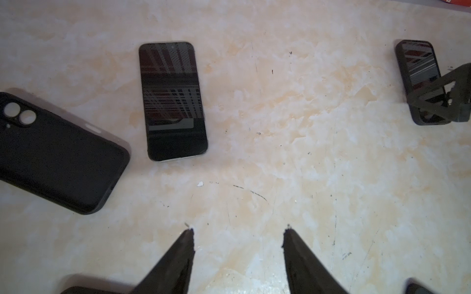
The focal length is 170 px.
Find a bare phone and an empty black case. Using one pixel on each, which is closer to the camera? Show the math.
Bare phone: at (173, 102), depth ≈ 20.8 cm
Empty black case: at (58, 152), depth ≈ 18.2 cm
Compare the depths: 18.2 < 20.8
Closer: empty black case
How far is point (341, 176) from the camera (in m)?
0.240
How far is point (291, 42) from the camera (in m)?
0.269
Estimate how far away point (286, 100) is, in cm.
24.8
